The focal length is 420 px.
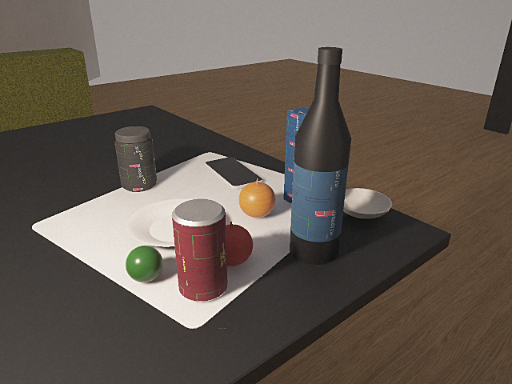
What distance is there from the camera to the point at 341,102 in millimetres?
4270

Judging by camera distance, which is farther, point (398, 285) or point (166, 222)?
point (398, 285)

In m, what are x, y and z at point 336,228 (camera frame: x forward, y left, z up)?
(0.600, -0.116, -0.053)

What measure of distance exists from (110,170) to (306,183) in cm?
53.7

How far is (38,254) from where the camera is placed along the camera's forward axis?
0.639 m

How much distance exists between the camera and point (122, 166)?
2.634 ft

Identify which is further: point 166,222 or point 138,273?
point 166,222

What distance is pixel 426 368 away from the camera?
130.2 centimetres

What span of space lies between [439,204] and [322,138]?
77.98 inches

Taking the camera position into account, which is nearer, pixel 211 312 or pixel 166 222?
pixel 211 312

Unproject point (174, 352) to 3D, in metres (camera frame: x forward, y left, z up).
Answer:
(0.470, 0.092, -0.181)

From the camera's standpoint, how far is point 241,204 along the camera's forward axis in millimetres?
721

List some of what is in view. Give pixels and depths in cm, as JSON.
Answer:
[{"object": "bowl", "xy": [366, 203], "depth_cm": 78.2}, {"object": "can", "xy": [200, 249], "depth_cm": 50.1}]

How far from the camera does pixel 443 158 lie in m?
2.884

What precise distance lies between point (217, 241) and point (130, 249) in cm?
20.9

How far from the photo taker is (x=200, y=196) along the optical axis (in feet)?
2.667

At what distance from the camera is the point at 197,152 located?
1029mm

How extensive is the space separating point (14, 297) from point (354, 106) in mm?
3938
